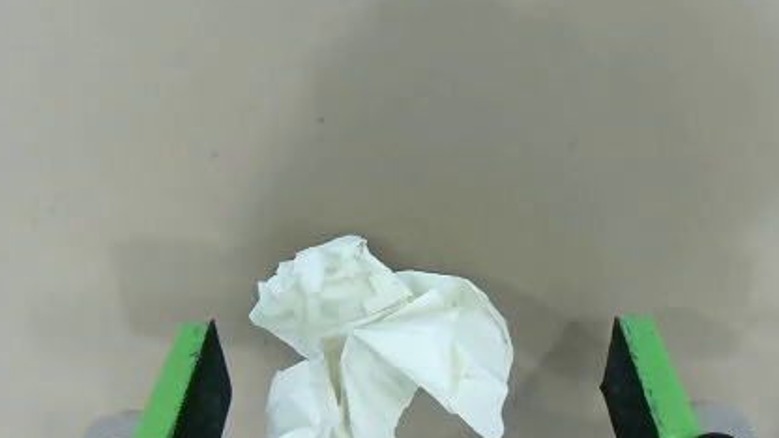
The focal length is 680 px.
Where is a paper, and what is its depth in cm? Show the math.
Location: (381, 334)
Edge pixels: (295, 366), (512, 354)
Apparent size = √((512 - 295)² + (366 - 354)²) = 217 px
Actual size ≈ 4.2 cm
Depth = focal length · actual size / apparent size = 680 · 4.2 / 217 = 13.2 cm
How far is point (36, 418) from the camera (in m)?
0.180
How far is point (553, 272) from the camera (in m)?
0.148
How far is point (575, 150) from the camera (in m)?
0.138
